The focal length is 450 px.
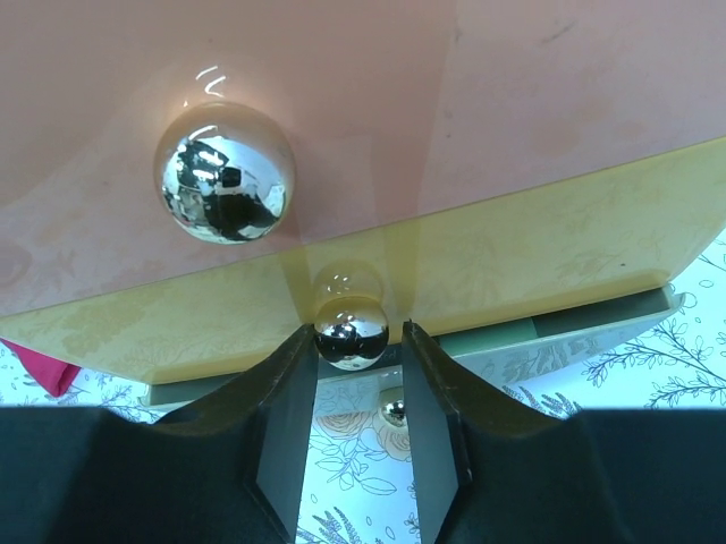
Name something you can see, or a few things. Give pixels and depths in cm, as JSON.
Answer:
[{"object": "yellow drawer", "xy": [545, 261], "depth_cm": 12.9}]

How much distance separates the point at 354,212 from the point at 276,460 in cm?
5.6

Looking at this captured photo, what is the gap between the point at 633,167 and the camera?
9.7cm

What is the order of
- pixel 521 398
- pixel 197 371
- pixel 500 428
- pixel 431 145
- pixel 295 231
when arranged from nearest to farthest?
pixel 500 428
pixel 431 145
pixel 295 231
pixel 197 371
pixel 521 398

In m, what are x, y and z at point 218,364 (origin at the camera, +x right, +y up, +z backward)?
(-0.059, -0.036, -0.181)

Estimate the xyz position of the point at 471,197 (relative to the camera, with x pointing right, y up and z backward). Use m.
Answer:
(0.025, 0.018, -0.103)

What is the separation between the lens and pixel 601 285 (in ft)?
0.48

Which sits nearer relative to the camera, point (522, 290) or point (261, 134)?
point (261, 134)

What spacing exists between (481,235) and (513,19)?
56 mm

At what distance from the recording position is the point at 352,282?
131 mm

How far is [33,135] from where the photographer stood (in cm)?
8.2

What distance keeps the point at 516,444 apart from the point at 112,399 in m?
0.35

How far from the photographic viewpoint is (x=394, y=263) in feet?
0.41

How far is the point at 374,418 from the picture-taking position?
262mm

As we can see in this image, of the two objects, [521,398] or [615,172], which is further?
[521,398]

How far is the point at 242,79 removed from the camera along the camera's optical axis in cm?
7.5

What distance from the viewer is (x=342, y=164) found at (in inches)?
3.60

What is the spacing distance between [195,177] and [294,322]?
0.09 metres
